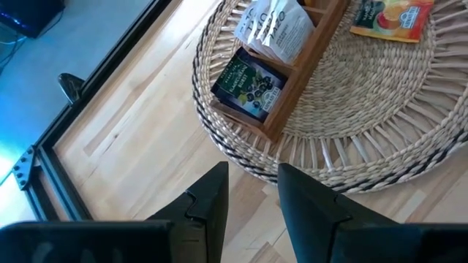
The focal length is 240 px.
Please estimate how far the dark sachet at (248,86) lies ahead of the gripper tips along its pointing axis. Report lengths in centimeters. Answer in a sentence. That'd be 18.8 centimetres.
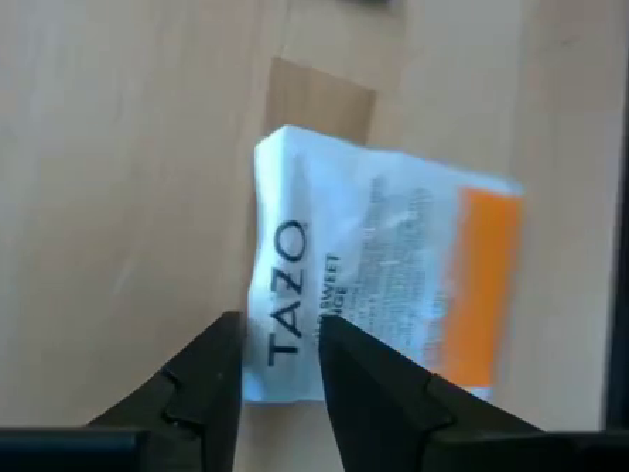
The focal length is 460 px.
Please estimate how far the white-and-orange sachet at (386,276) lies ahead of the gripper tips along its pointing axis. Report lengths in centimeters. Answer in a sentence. That'd be 1.1 centimetres.
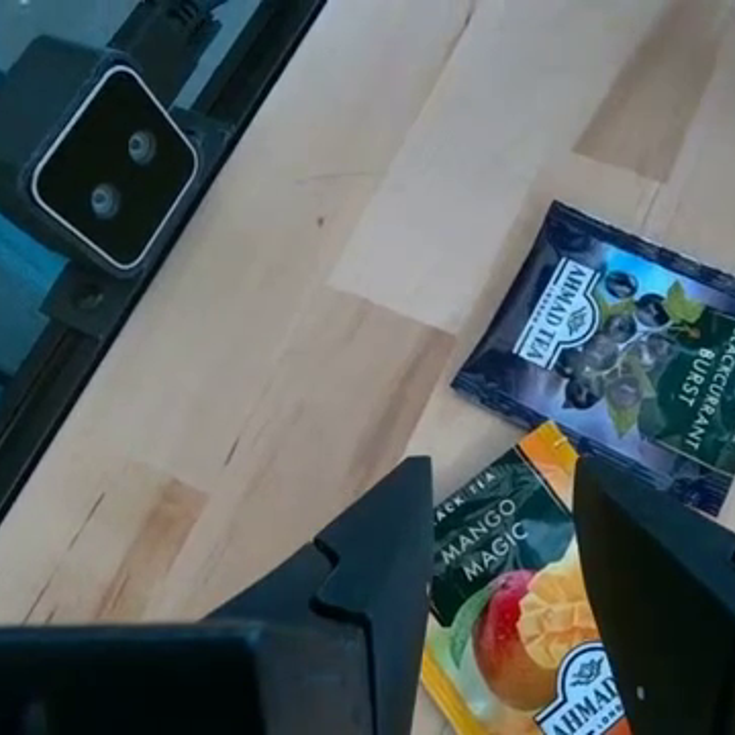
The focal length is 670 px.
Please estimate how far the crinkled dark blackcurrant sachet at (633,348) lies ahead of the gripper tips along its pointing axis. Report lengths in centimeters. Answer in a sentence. That'd be 7.5 centimetres.
